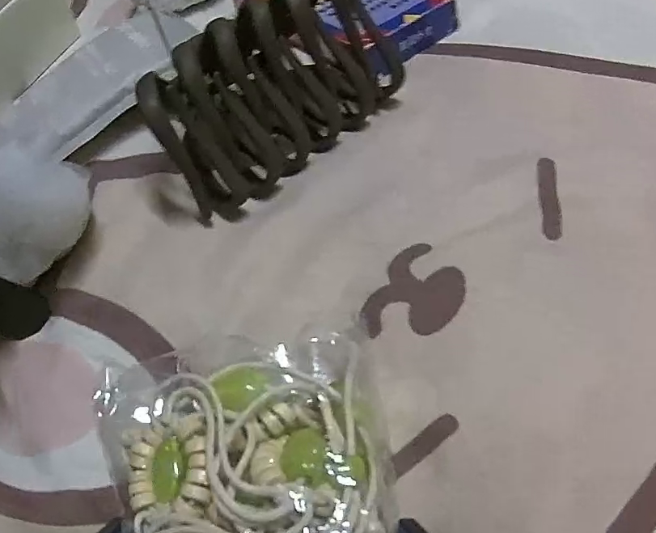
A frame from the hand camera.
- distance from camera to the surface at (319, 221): 20.8 cm
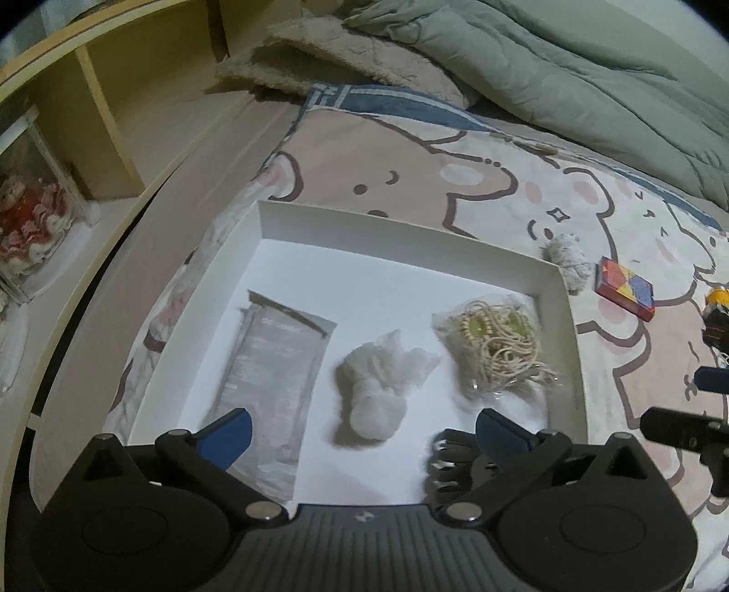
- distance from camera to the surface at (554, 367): 28.3 cm
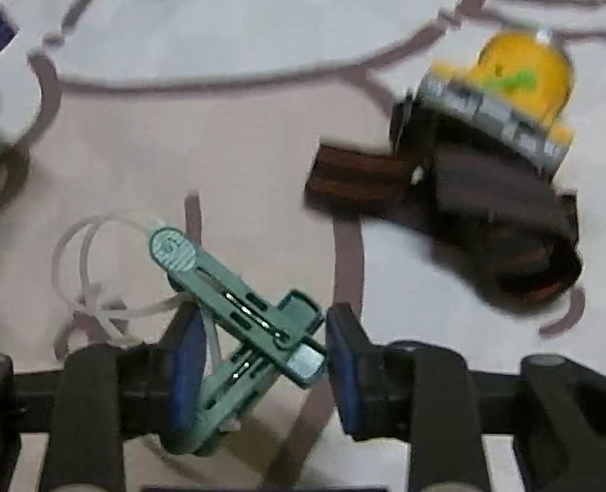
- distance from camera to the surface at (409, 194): 28.1 cm
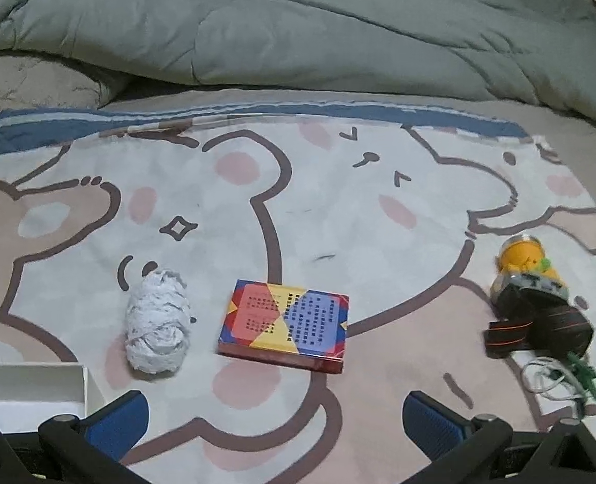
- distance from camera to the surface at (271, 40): 56.3 cm
